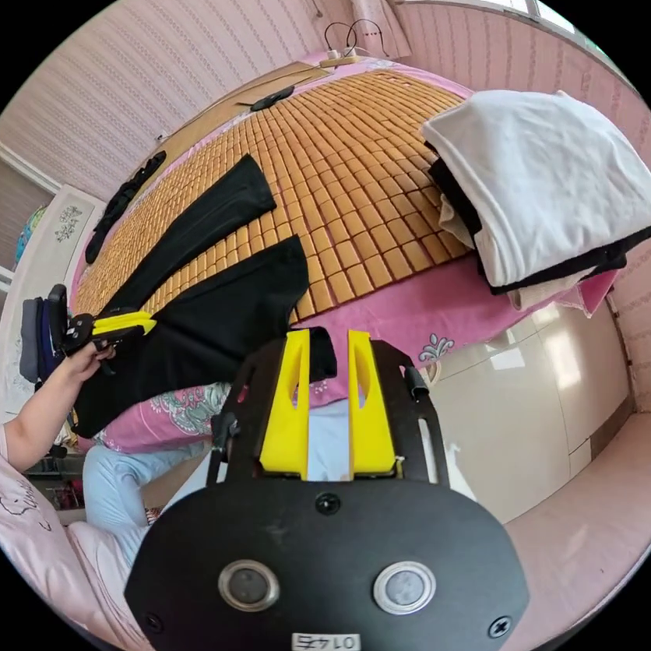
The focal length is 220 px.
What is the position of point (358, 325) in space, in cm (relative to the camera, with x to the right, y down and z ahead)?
(3.2, 0.0, 21.2)

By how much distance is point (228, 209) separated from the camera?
1.056 feet

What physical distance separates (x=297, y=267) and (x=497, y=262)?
7.89 inches

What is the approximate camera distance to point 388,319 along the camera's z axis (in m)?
0.205

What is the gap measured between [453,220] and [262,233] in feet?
0.794

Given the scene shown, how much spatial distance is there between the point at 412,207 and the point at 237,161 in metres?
0.411

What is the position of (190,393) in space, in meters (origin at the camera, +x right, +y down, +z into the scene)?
(-0.188, 0.093, 0.261)

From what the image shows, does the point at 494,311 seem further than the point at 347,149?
No

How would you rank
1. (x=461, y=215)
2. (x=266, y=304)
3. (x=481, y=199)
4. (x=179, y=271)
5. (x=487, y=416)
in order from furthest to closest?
(x=487, y=416) → (x=179, y=271) → (x=266, y=304) → (x=461, y=215) → (x=481, y=199)

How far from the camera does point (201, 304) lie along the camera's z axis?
27.9 cm

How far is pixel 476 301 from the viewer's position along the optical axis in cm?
18.5

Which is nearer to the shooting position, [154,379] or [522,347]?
[154,379]

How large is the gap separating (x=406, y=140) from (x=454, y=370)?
577mm

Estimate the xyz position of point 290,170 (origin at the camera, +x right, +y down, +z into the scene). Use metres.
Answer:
(-0.059, -0.255, 0.307)

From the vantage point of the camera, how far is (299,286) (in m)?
0.241

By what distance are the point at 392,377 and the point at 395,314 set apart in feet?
0.428

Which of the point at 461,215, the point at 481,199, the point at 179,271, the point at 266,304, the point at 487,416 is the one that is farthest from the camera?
the point at 487,416

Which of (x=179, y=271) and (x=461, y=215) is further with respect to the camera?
(x=179, y=271)

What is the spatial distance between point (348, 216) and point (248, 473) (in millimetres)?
263

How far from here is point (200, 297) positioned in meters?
0.283

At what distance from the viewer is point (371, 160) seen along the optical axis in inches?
10.21

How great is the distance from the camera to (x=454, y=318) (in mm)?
192

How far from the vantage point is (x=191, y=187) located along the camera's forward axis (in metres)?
0.426
